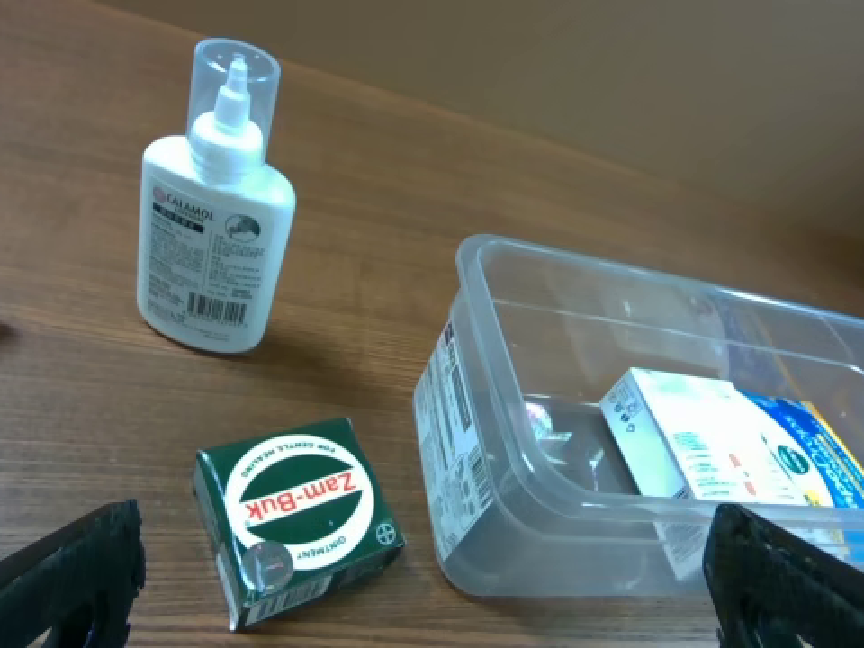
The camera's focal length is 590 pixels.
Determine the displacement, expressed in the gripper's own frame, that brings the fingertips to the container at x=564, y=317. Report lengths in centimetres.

Right 6.9 cm, down 5.5 cm, forward 19.9 cm

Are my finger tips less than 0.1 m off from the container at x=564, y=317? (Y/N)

N

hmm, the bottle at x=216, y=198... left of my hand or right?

Left

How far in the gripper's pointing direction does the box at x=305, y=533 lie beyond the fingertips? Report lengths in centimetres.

Approx. 8.5 cm

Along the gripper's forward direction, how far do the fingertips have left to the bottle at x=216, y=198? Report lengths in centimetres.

Approx. 15.3 cm

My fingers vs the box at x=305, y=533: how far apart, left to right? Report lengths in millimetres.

Left 44 mm

